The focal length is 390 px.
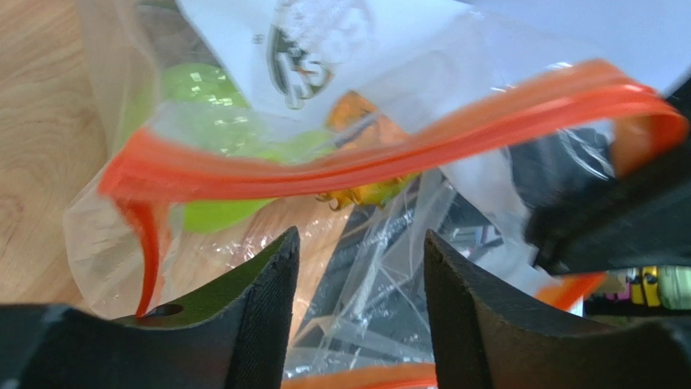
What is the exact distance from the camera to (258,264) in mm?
109

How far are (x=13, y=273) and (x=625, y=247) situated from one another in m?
0.21

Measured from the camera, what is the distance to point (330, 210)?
300 mm

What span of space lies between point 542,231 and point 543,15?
1.804 ft

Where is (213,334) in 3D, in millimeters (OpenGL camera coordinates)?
(-21, -22, -62)

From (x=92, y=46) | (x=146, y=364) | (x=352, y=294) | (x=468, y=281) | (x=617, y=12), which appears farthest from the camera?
(x=617, y=12)

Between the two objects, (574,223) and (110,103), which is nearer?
(574,223)

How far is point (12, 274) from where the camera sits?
16.4 cm

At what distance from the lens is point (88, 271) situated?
0.18 m

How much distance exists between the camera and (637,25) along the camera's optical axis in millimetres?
480

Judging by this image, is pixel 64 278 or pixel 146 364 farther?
pixel 64 278

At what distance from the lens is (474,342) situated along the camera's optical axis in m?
0.08

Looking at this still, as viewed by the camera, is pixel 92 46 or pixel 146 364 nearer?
pixel 146 364

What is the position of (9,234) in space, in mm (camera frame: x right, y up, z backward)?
(-137, -16, -165)

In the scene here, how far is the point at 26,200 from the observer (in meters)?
0.17

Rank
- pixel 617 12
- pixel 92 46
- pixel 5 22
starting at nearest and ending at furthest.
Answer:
pixel 5 22 < pixel 92 46 < pixel 617 12

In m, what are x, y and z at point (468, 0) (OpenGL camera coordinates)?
(0.173, 0.272, -0.538)

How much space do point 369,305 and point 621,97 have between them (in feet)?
0.90

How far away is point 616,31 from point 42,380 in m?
0.64

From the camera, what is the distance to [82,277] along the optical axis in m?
0.18

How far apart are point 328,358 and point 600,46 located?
0.54 m

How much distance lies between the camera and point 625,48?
1.658 feet

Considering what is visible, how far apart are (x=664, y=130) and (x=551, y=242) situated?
3.0 cm
